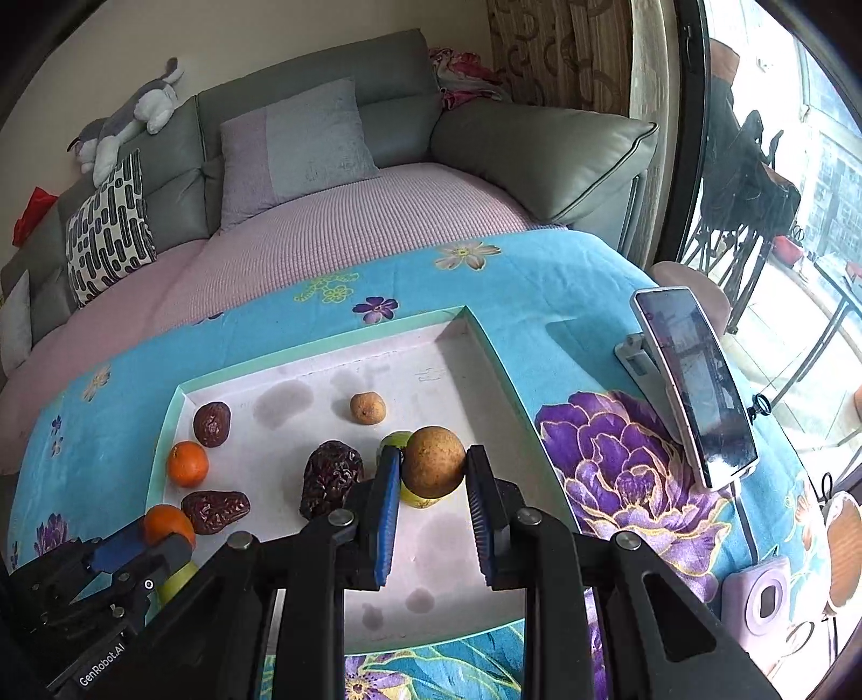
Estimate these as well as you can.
If something moved straight from the lens to each object at the same pace, which trip, to the small brown fruit at (367, 406) or the round brown fruit at (433, 471), would be slower?
The small brown fruit
If a pan meant to centre the stand at (648, 378) went the right way but far too far, which edge of the view would the stand at (648, 378) drift toward, left or right?
Left
